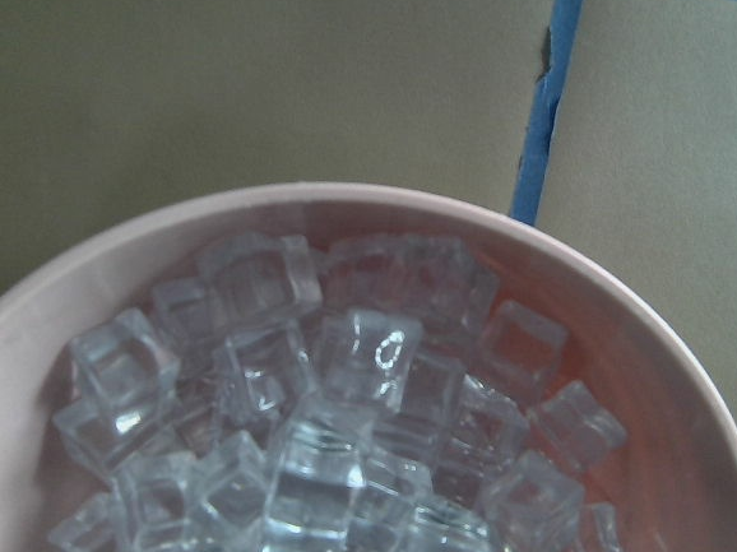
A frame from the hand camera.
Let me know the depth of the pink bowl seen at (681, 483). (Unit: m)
About 0.156 metres.
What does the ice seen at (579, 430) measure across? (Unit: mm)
It measures about 22 millimetres.
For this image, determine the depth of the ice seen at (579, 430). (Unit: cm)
Maybe 17.9 centimetres.
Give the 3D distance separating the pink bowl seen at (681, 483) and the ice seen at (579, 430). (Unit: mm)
32 millimetres
